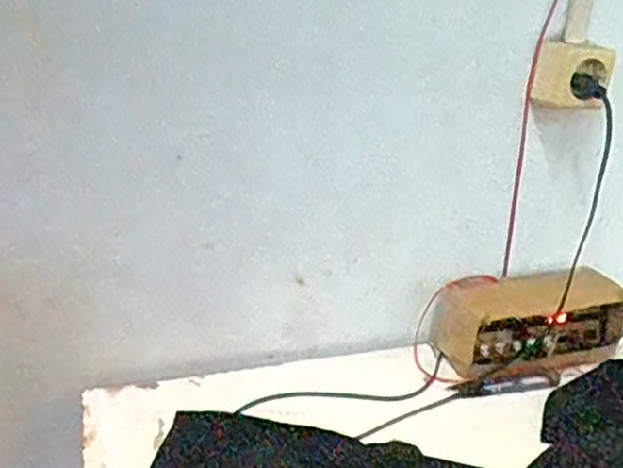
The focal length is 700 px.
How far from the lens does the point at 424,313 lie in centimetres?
75.1

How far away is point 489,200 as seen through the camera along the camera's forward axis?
0.74m

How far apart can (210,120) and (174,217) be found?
0.10m

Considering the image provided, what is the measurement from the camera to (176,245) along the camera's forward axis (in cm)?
62.5

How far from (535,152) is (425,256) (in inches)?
6.11

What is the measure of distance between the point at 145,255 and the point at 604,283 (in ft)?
1.51

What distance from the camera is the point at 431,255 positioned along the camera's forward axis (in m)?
0.74

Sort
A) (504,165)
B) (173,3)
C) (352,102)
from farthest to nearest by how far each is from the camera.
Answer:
1. (504,165)
2. (352,102)
3. (173,3)

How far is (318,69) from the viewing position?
0.63 meters

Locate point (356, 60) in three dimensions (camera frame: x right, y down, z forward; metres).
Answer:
(0.042, -0.160, 0.648)

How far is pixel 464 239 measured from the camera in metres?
0.74

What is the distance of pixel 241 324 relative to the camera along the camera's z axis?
2.316 feet

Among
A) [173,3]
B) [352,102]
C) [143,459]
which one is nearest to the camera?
[173,3]

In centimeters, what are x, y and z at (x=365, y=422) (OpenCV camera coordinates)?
(4.9, 17.2, 64.0)

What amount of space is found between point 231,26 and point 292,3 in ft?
0.23

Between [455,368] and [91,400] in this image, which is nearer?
[91,400]

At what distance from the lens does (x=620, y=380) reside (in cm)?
66.6

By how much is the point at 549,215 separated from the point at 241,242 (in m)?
0.34

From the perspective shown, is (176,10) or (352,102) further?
(352,102)

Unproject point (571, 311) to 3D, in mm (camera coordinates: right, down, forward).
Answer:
(264, 79, 723)

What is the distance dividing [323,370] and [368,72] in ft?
0.96

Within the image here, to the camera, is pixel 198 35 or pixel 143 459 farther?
pixel 143 459

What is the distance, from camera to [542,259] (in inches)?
30.75
